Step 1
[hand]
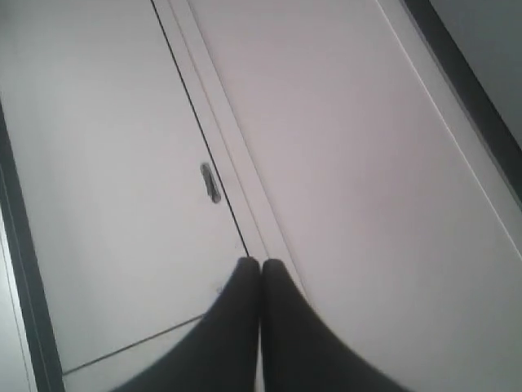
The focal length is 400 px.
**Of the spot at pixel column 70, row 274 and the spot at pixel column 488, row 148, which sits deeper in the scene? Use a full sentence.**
Looking at the spot at pixel column 70, row 274 and the spot at pixel column 488, row 148, the one further back is the spot at pixel column 70, row 274.

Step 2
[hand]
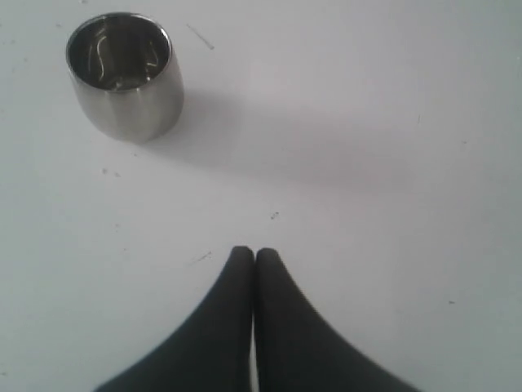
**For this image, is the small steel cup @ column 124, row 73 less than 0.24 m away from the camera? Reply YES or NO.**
NO

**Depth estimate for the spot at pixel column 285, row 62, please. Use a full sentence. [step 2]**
In camera coordinates, the spot at pixel column 285, row 62 has a depth of 0.38 m.

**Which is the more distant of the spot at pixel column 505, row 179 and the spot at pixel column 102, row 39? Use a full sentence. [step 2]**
Looking at the spot at pixel column 505, row 179 and the spot at pixel column 102, row 39, the one further back is the spot at pixel column 505, row 179.

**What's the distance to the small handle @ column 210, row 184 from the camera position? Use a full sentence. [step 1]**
The small handle @ column 210, row 184 is at a depth of 1.39 m.

